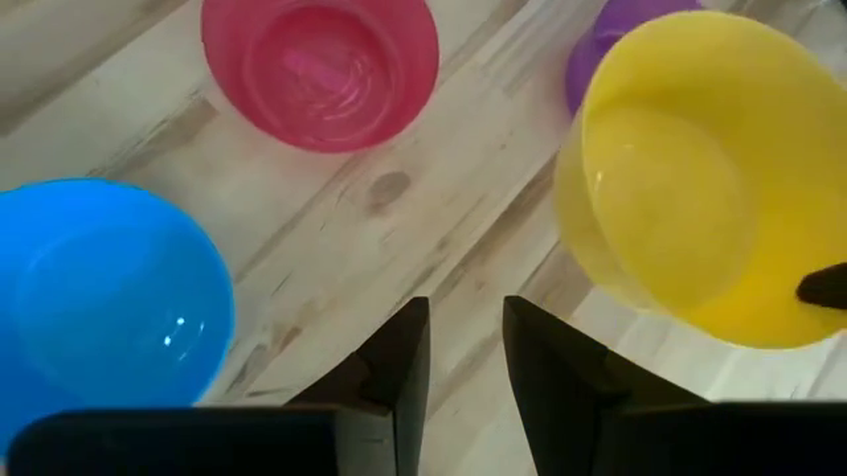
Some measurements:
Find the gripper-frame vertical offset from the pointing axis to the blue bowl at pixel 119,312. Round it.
down: 6 centimetres
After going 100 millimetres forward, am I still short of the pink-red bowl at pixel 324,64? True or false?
true
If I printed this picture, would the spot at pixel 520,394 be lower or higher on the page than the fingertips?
lower
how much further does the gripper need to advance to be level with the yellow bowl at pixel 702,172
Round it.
roughly 9 centimetres
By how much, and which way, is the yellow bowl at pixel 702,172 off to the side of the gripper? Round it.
right: 11 centimetres
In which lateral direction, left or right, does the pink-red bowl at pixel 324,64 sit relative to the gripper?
left
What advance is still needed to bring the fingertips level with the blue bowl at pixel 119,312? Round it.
roughly 10 centimetres
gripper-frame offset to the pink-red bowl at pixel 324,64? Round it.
left: 8 centimetres, then up: 7 centimetres, then forward: 18 centimetres
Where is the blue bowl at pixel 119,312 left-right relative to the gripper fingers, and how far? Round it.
left: 17 centimetres
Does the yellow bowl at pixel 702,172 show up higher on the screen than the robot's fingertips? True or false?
true
